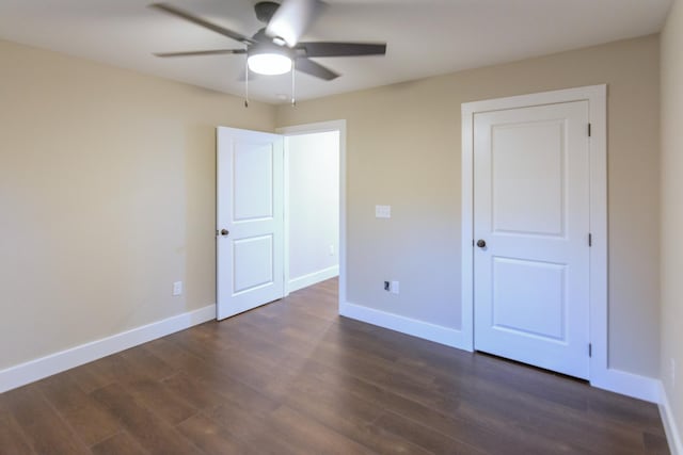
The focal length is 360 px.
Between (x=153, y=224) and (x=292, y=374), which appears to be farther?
(x=153, y=224)

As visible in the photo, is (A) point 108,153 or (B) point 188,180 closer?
(A) point 108,153

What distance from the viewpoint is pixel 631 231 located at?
2377mm

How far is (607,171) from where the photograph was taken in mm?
2424

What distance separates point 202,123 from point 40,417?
8.61 feet

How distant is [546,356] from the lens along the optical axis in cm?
272

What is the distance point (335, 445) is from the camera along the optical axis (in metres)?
1.94

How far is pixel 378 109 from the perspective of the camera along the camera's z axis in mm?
3492

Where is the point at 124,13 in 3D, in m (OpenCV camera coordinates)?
(-1.22, -1.20, 2.04)

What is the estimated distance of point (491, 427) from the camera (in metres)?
2.09

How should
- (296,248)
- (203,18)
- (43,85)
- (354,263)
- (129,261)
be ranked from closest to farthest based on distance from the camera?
(203,18)
(43,85)
(129,261)
(354,263)
(296,248)

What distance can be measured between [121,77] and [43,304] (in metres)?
1.86

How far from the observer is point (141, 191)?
318 cm

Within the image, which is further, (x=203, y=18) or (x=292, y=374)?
(x=292, y=374)

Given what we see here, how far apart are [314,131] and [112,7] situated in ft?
7.37

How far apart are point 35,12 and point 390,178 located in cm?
271

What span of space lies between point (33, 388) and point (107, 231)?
3.89 ft

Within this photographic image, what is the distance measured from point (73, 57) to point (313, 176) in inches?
118

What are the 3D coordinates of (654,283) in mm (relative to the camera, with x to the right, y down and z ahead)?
(1995, 360, 2318)

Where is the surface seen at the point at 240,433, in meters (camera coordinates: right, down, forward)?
(-0.57, 1.16, 2.04)

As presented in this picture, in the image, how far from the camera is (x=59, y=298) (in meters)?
2.73

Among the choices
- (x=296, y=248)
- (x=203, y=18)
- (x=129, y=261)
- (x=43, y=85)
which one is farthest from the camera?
(x=296, y=248)

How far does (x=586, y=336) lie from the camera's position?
256 cm
